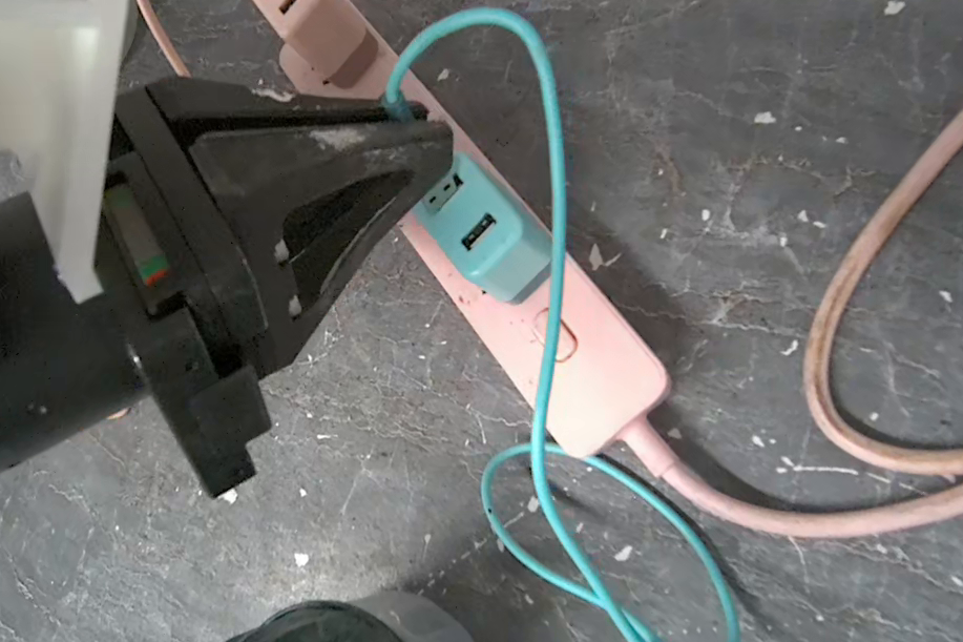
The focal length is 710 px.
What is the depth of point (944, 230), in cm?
23.0
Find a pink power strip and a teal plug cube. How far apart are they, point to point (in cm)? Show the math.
Pink power strip: pixel (608, 392), depth ≈ 24.5 cm
Teal plug cube: pixel (475, 216), depth ≈ 22.8 cm
Offset across the image ≈ 7.3 cm
Depth offset = 24.5 − 22.8 = 1.7 cm
Straight-line distance = √(offset across the image² + depth offset²) = √(7.3² + 1.7²) = 7.5 cm
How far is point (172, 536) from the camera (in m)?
0.363
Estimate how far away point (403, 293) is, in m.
0.321
